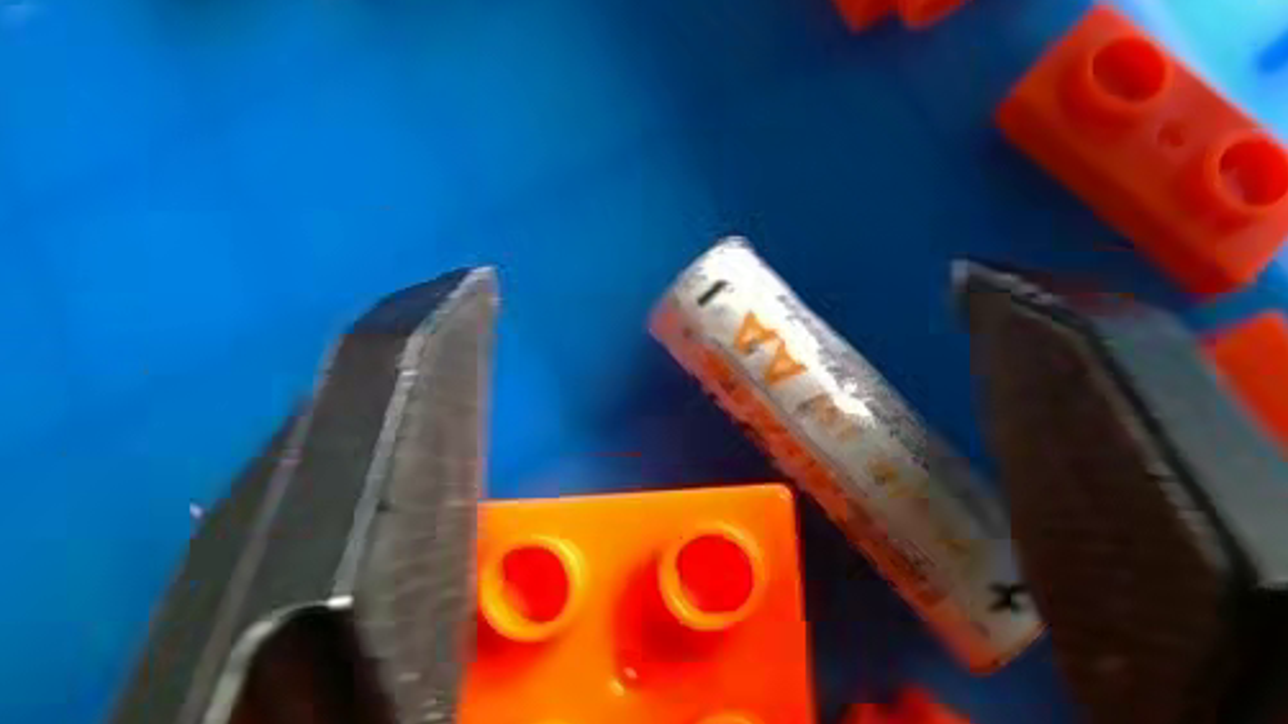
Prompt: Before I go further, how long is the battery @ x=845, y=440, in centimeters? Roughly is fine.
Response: 5 cm

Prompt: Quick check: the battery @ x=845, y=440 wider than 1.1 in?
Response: no

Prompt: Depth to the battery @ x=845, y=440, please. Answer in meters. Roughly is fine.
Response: 0.10 m

